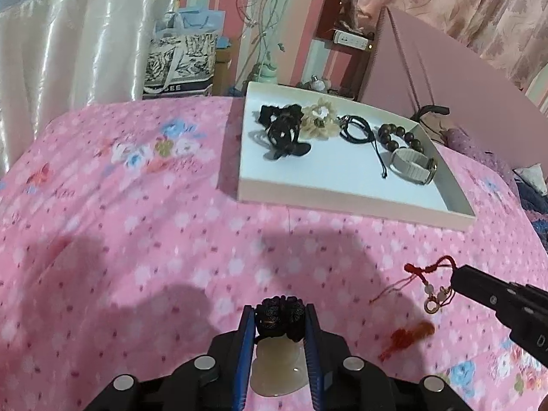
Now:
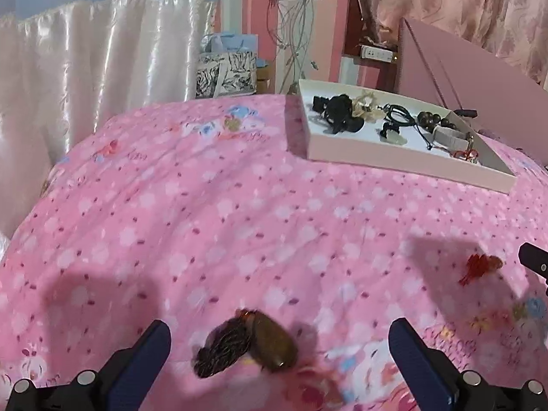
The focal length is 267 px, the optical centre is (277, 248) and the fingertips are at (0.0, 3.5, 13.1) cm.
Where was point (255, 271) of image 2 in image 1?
[170, 351]
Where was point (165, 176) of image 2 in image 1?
[88, 228]
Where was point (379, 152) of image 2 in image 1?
[318, 194]
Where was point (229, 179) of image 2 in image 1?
[149, 236]
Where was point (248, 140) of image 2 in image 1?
[177, 171]
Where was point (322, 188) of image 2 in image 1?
[247, 242]
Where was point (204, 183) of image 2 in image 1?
[125, 235]
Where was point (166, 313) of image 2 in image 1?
[98, 386]
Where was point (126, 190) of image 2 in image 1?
[54, 242]
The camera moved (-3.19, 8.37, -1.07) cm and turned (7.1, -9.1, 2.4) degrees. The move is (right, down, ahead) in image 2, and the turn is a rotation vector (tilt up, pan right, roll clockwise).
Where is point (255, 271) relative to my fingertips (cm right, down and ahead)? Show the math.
In image 1: (170, 351)
Lens distortion: too large to triangulate
Estimated depth ≈ 18.4 cm
Right of the camera = (x - centre x) · depth / focal length = (255 - 277) · 18.4 / 267 = -1.5 cm
Down from the camera = (y - centre y) · depth / focal length = (271 - 248) · 18.4 / 267 = 1.6 cm
Offset = (right, down, depth) - fingertips = (-1.5, 1.6, 18.4) - (0.0, 3.5, 13.1) = (-1.5, -1.9, 5.3) cm
Between the fingers? no
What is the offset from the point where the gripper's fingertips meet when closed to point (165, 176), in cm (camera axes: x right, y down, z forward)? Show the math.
In image 1: (88, 228)
Lens distortion: significant, but it mostly cancels in the depth
With the camera's turn undone = (88, 228) rotated by (-7.1, 9.1, -2.4) degrees = (146, 268)
Shift in y = 268 - 176 = 92 px
Pixels from centre = 268 - 248 = 20 px
Depth = (focal length · move down - pixels from centre · move ahead) / shift = (267 · 8.37 - 20 · (-1.07)) / 92 = (2234.79 - (-21.4)) / 92 = 2256.19 / 92 = 24.5 cm
Right of the camera ≈ -11.3 cm
Down from the camera ≈ -7.2 cm
Offset = (right, down, depth) - fingertips = (-11.3, -7.2, 24.5) - (0.0, 3.5, 13.1) = (-11.3, -10.7, 11.4) cm
Between the fingers? no
